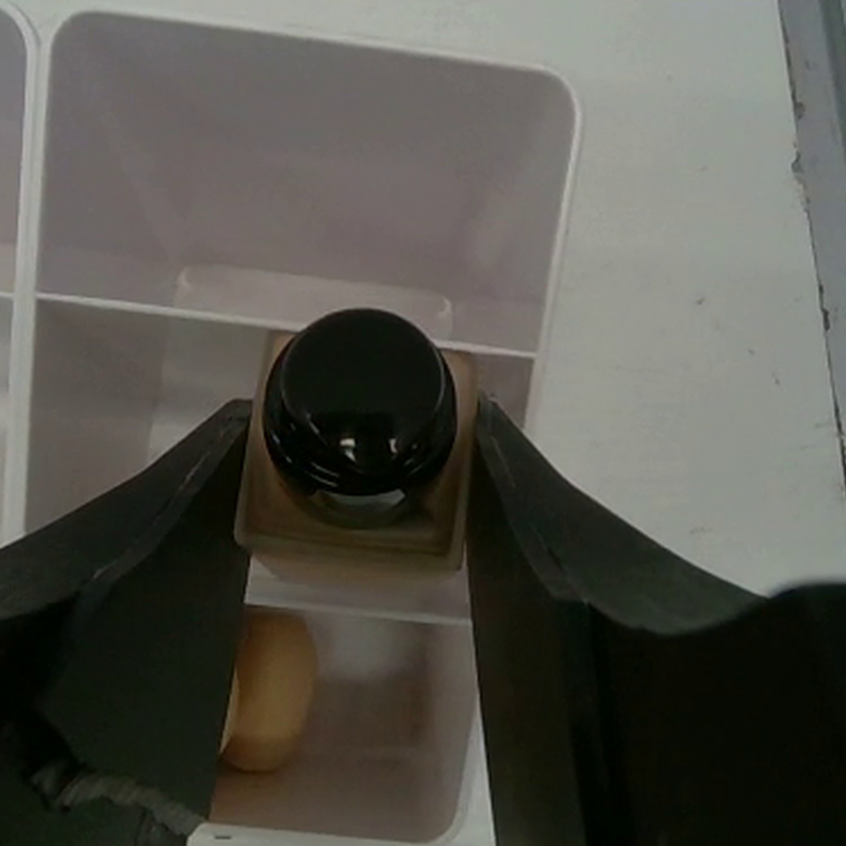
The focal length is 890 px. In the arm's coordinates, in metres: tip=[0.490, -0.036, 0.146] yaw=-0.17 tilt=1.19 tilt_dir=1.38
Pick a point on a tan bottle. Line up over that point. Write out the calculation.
Tan bottle: pixel (358, 415)
Where the gripper would land: (361, 423)
Gap right in the image: about 0.000 m
Gap up in the image: about -0.008 m
Image right, in the arm's axes = (cos(yaw), sin(yaw)) = (cos(-0.17), sin(-0.17)) = (0.986, -0.169)
Image up, in the arm's axes = (-sin(yaw), cos(yaw)) = (0.169, 0.986)
Move = gap right * image right + gap up * image up = 0.000 * (0.986, -0.169) + (-0.008) * (0.169, 0.986) = (-0.001, -0.008) m
New position = tip + move = (0.490, -0.036) + (-0.001, -0.008) = (0.489, -0.044) m
Distance to move = sqrt((-0.001)^2 + (-0.008)^2) = 0.008 m
Lined up already (within 0.02 m)? 0.008 < 0.02, so yes
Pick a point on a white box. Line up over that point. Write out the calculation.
White box: pixel (310, 48)
Where the gripper would land: (361, 423)
Gap right in the image: about -0.010 m
Gap up in the image: about 0.064 m
Image right, in the arm's axes = (cos(yaw), sin(yaw)) = (cos(-0.17), sin(-0.17)) = (0.986, -0.169)
Image up, in the arm's axes = (-sin(yaw), cos(yaw)) = (0.169, 0.986)
Move = gap right * image right + gap up * image up = -0.010 * (0.986, -0.169) + 0.064 * (0.169, 0.986) = (0.001, 0.065) m
New position = tip + move = (0.490, -0.036) + (0.001, 0.065) = (0.491, 0.029) m
Distance to move = sqrt(0.001^2 + 0.065^2) = 0.065 m
Lined up already (within 0.02 m)? 0.065 >= 0.02, so no
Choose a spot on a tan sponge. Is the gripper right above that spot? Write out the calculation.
Tan sponge: pixel (274, 687)
Where the gripper would land: (361, 423)
Gap right in the image: about -0.019 m
Gap up in the image: about -0.048 m
Image right, in the arm's axes = (cos(yaw), sin(yaw)) = (cos(-0.17), sin(-0.17)) = (0.986, -0.169)
Image up, in the arm's axes = (-sin(yaw), cos(yaw)) = (0.169, 0.986)
Move = gap right * image right + gap up * image up = -0.019 * (0.986, -0.169) + (-0.048) * (0.169, 0.986) = (-0.027, -0.044) m
New position = tip + move = (0.490, -0.036) + (-0.027, -0.044) = (0.463, -0.080) m
Distance to move = sqrt((-0.027)^2 + (-0.044)^2) = 0.052 m
Lined up (within 0.02 m)? 0.052 >= 0.02, so no
